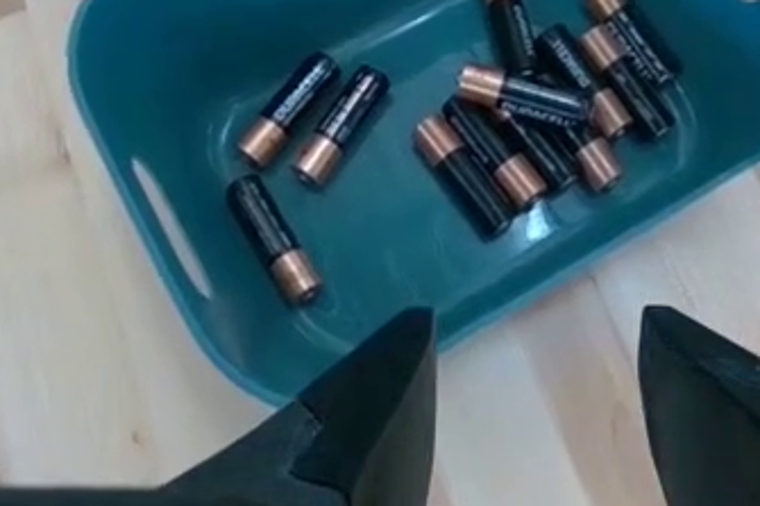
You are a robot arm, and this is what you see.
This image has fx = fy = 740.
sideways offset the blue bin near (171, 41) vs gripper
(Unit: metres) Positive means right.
-0.108
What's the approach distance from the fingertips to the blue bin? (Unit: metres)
0.153
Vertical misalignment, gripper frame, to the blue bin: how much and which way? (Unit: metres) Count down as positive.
-0.026
